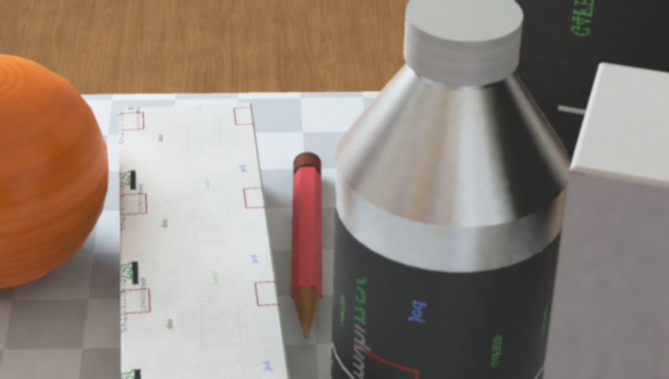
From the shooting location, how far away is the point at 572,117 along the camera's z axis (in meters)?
0.482

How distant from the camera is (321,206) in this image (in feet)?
1.885

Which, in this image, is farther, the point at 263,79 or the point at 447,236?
the point at 263,79

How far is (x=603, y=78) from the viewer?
1.022 feet

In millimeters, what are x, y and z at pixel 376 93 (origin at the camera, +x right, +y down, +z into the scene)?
(17, -40, 650)

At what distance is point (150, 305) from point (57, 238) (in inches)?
2.00

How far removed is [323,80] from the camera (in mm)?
1918

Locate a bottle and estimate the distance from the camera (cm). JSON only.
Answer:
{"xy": [448, 208], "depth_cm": 40.3}

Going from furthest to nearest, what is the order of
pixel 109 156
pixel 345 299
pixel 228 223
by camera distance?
pixel 109 156
pixel 228 223
pixel 345 299

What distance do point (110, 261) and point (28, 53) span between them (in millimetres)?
1449

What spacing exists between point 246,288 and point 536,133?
0.118 m

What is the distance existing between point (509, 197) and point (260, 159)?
21.7 cm

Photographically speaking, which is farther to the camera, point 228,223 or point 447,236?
point 228,223

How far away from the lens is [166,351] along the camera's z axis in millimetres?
463

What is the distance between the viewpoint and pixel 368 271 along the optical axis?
1.390ft

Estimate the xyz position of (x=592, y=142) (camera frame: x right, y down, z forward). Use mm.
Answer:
(48, -9, 293)

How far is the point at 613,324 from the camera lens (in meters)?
0.303

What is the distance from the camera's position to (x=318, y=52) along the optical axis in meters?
1.974
